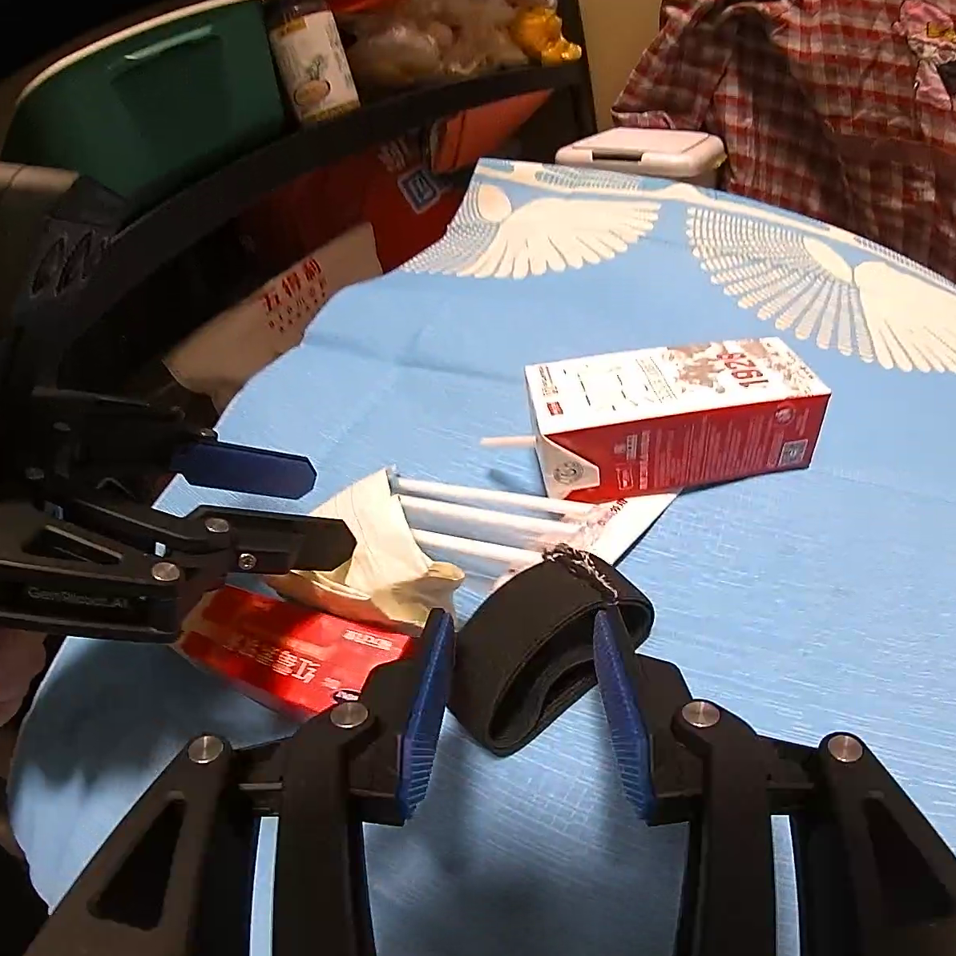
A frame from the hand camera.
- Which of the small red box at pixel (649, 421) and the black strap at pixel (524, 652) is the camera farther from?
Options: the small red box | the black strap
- the small red box
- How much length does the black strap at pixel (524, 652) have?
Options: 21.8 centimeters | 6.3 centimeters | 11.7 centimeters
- 6.3 centimeters
